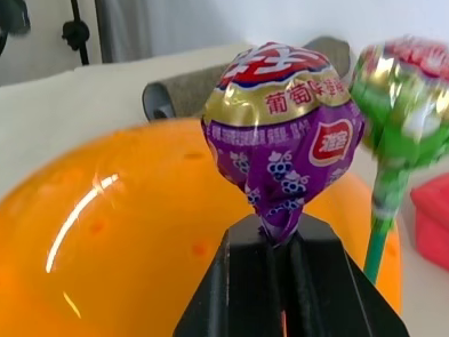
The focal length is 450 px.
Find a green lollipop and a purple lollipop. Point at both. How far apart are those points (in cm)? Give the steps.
Green lollipop: at (415, 95), depth ≈ 8.4 cm
Purple lollipop: at (282, 135), depth ≈ 7.3 cm
Difference across the image ≈ 2.7 cm
Depth difference = 8.4 - 7.3 = 1.1 cm
Total distance = √(difference across the image² + depth difference²) = √(2.7² + 1.1²) = 2.9 cm
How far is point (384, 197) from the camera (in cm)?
10.2
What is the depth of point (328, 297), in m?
0.069
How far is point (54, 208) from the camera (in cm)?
14.9
